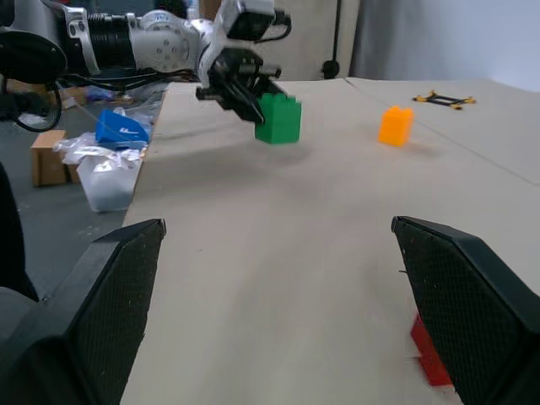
checking depth order, the point at 271,133 or the point at 426,94 nearer the camera? -> Looks like the point at 271,133.
What's the range from the camera to the point at 467,343? Round it. -> Maybe 7 cm.
Distance of the point at 284,124 from the lens? Round it. -> It's about 37 cm away.
Work out whether the point at 218,171 or the point at 521,284 is the more distant one. -> That's the point at 218,171.
what is distance between the point at 426,94 and the point at 467,343
Round it. -> They're about 72 cm apart.
camera to the point at 461,309 distance pls
Round it. -> Roughly 7 cm.
